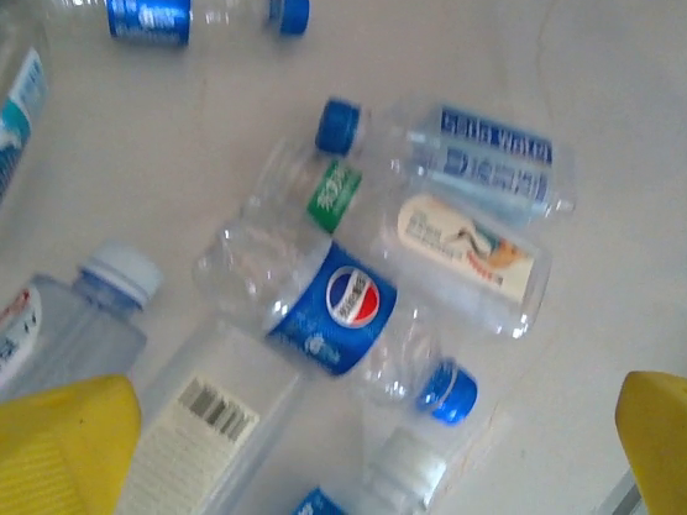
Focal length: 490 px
Query: 30 millimetres wide hole, the white cap at [116, 262] pass or not
Write 1 for yes and 0 for no.
Result: 1
Query: The Pepsi bottle at [320, 301] — how wide is it in reality, in millimeters? Roughly is fine. Leave out the unit.
Result: 49
Query: Report the longest visible dimension of the Pepsi bottle at [320, 301]. Measure in millimeters. Roughly is fine. Leave out the unit.
Result: 153
Query: So how long's the white cap at [116, 262], in millimeters? Roughly is fine. Leave out the unit.
Result: 31
